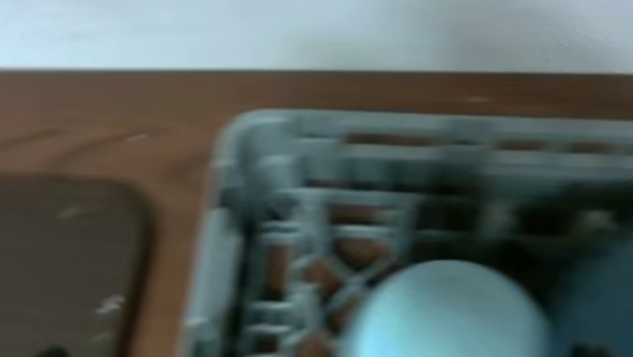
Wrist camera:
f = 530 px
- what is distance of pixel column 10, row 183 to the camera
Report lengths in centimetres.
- around 43.0 cm
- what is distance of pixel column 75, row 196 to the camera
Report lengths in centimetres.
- around 41.8 cm
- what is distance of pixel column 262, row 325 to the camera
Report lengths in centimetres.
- around 35.3 cm
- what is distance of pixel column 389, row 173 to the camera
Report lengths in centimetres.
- around 36.4 cm
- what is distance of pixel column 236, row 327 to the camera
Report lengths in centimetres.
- around 32.4 cm
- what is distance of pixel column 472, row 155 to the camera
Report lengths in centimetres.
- around 32.5 cm
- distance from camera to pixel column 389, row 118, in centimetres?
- around 31.9 cm
